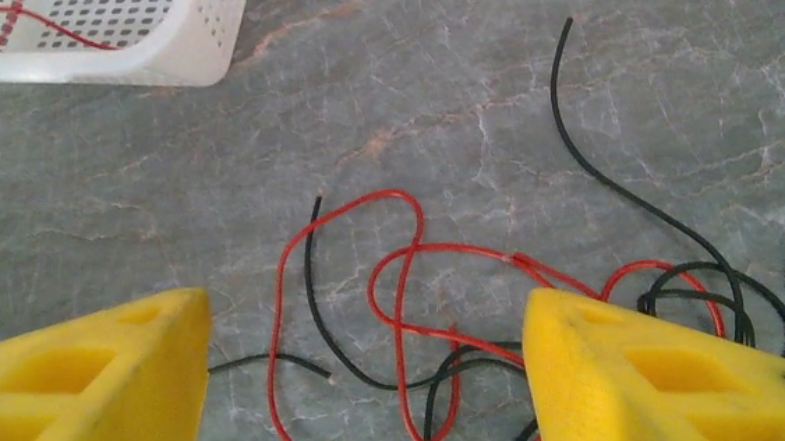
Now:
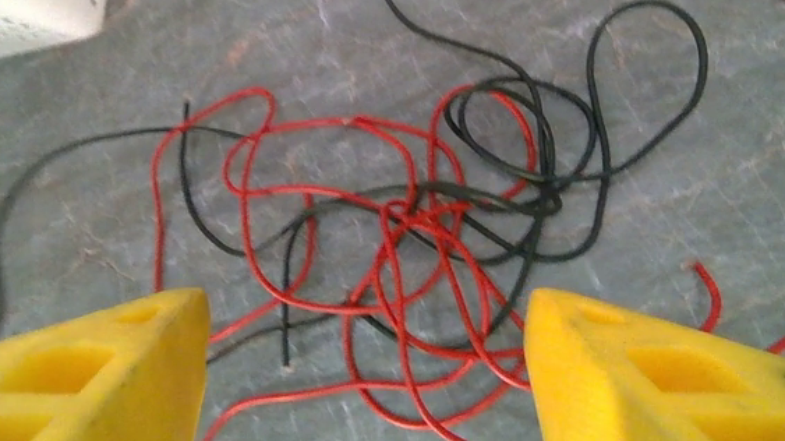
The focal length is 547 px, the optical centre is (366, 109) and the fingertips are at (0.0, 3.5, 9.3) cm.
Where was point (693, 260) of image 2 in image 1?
out of view
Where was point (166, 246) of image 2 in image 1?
[285, 344]
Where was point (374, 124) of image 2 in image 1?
[534, 267]
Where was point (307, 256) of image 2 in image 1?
[452, 402]
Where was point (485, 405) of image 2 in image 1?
out of view
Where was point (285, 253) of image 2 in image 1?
[428, 394]
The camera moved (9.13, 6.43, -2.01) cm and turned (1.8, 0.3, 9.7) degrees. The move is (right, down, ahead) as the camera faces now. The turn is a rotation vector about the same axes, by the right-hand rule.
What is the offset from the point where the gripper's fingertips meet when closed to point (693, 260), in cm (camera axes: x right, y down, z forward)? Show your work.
Same point in image 1: out of view, so can't triangulate
Depth by eye ≈ 21.9 cm
Right of the camera = (x − centre x) × depth / focal length = (693 − 366) × 21.9 / 547 = 13.1 cm
Down from the camera = (y − centre y) × depth / focal length = (260 − 109) × 21.9 / 547 = 6.0 cm
From the fingertips = (right, down, depth) − fingertips = (13.1, 6.0, 21.9) − (0.0, 3.5, 9.3) = (13.1, 2.5, 12.6) cm
Between the fingers? no
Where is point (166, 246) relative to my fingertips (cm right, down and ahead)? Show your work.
Same point in image 1: (285, 344)
Lens distortion: small
Corrected for the turn = (285, 344) rotated by (-1.8, -0.3, -9.7) degrees = (324, 375)
Disparity in x = 324 − 166 = 158 px
Pixels from centre = 324 − 366 = -42 px
Depth = (focal length × move right − pixels from centre × move ahead) / disparity = (547 × 9.13 − (-42) × (-2.01)) / 158 = (4994.11 − 84.42) / 158 = 4909.69 / 158 = 31.1 cm
Right of the camera = (x − centre x) × depth / focal length = (166 − 366) × 31.1 / 547 = -11.4 cm
Down from the camera = (y − centre y) × depth / focal length = (246 − 109) × 31.1 / 547 = 7.8 cm
From the fingertips = (right, down, depth) − fingertips = (-11.4, 7.8, 31.1) − (0.0, 3.5, 9.3) = (-11.4, 4.3, 21.8) cm
Between the fingers? no
